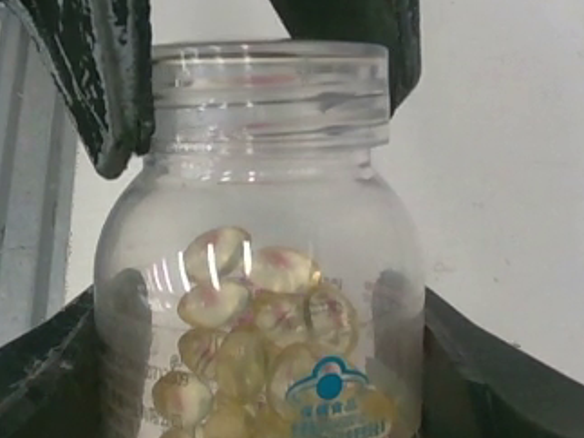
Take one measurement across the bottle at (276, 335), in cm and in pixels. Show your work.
Physical size: about 4.6 cm
Edges: (102, 335), (422, 335)
Size in the image = 422 - 102 = 320 px
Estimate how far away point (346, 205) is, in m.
0.09
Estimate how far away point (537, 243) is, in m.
0.37
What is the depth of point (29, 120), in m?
0.44
